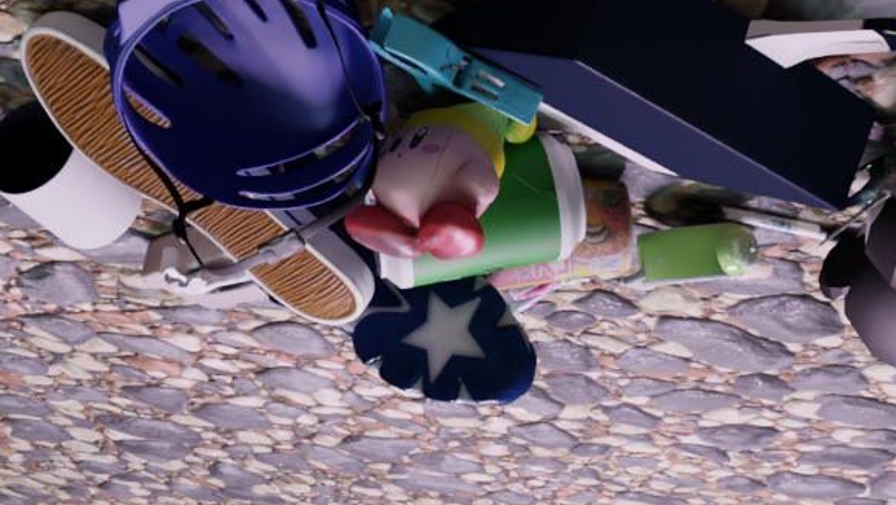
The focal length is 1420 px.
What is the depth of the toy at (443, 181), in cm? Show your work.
Edges: (453, 107), (406, 258)
Physical size ≈ 10.1 cm
Size in pixels = √((453 − 406)² + (258 − 107)²) = 158 px
Depth = focal length × physical size ÷ size in pixels = 1420 × 10.1 ÷ 158 = 90.8 cm
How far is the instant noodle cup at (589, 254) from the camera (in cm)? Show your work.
Edges: (493, 272), (632, 272)
Physical size ≈ 10.4 cm
Size in pixels = 632 − 493 = 139 px
Depth = focal length × physical size ÷ size in pixels = 1420 × 10.4 ÷ 139 = 106.2 cm
